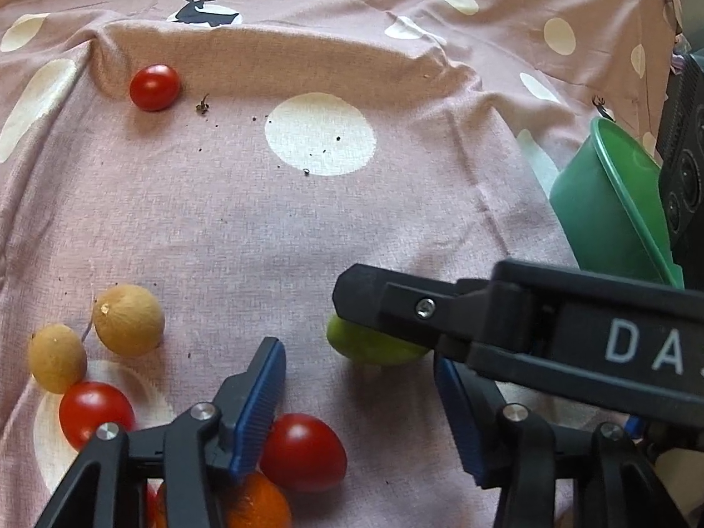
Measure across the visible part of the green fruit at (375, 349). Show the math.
Actual size ≈ 3.0 cm
Edges: (326, 331), (411, 362)
Size in the image = √((411 − 326)² + (362 − 331)²) = 90 px
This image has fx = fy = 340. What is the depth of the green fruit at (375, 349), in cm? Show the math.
Distance from the camera = focal length × actual size ÷ size in the image = 340 × 3.0 ÷ 90 = 11.3 cm
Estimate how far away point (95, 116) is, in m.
0.134
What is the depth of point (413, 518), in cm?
9.6
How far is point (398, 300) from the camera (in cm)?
8.8
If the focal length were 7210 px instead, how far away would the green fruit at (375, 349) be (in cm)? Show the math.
Distance from the camera = focal length × actual size ÷ size in the image = 7210 × 3.0 ÷ 90 = 240.3 cm
